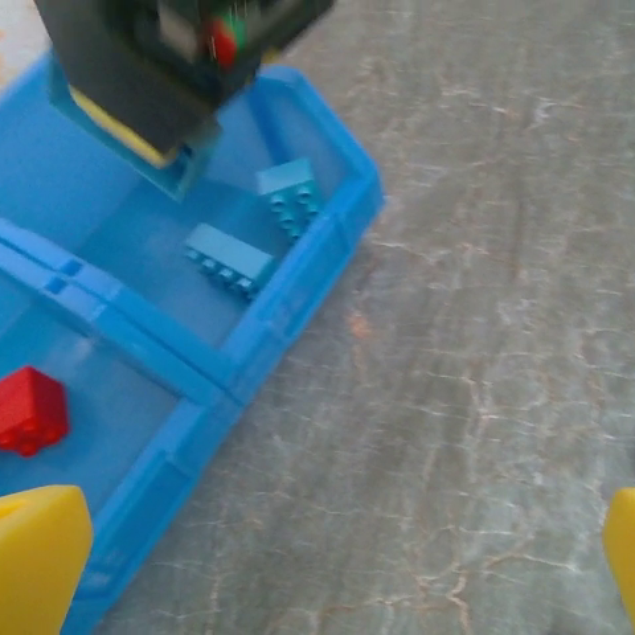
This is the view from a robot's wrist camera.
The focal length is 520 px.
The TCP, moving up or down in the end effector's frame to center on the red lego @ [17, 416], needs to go 11 cm down.
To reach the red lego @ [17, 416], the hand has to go left.
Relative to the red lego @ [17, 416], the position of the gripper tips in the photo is lower.
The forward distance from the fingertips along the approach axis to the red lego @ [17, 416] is 17 cm.
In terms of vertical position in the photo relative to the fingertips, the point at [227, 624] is further down.
